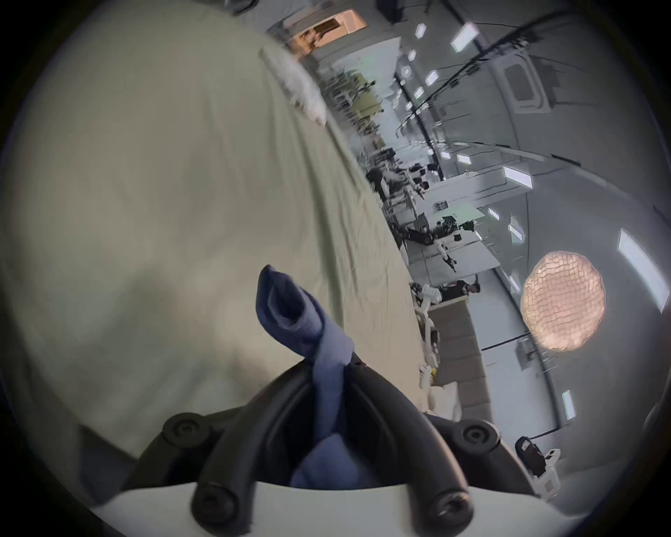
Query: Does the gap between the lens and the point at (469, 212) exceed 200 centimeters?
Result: Yes
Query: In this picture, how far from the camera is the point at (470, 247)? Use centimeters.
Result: 321 centimeters
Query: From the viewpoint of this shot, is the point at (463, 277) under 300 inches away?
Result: Yes
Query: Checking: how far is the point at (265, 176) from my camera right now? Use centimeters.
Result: 24 centimeters
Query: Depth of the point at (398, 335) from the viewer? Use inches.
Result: 24 inches
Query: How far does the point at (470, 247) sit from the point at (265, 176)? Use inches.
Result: 157 inches
